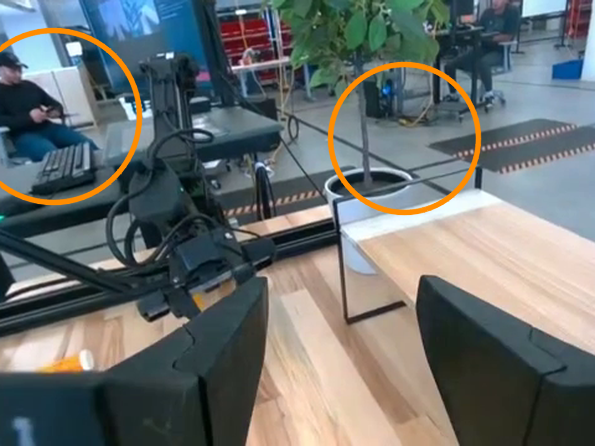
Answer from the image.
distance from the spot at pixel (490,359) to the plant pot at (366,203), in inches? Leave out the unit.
19.0

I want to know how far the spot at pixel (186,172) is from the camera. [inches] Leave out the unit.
21.2

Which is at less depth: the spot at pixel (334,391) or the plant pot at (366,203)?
spot at pixel (334,391)

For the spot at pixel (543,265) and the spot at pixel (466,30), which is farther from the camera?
spot at pixel (466,30)

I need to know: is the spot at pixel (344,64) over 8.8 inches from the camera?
yes

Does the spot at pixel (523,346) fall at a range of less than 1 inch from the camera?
no

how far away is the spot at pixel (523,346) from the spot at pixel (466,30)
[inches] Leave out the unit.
206.7

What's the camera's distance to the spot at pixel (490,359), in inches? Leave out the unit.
2.8

